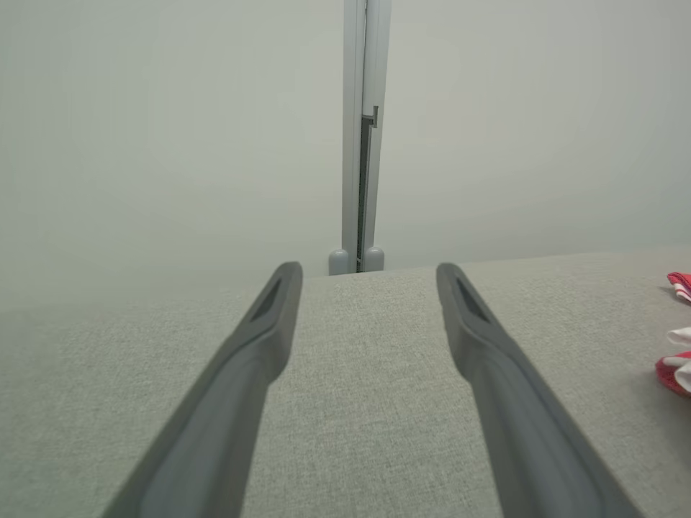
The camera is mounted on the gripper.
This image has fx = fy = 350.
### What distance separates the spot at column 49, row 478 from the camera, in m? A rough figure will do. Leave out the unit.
0.19

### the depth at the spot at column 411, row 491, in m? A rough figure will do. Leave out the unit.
0.18

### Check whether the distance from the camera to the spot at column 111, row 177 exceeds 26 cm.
yes

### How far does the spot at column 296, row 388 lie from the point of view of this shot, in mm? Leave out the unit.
238

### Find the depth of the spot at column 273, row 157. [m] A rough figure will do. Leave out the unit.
0.59

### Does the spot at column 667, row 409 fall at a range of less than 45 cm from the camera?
yes

